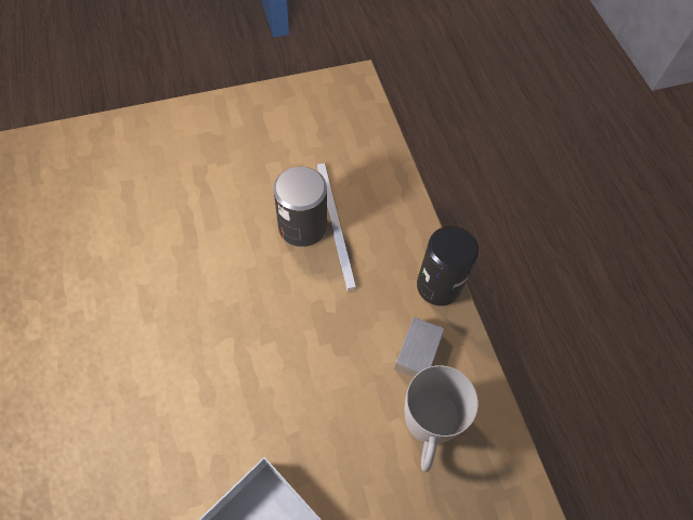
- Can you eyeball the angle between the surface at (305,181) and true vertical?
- around 90°
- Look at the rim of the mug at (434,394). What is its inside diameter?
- around 84 millimeters
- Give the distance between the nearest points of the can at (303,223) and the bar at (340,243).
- around 7 millimeters
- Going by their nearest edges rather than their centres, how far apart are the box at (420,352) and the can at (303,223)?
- around 186 millimeters
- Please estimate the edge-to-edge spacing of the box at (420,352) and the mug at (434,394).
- around 10 millimeters
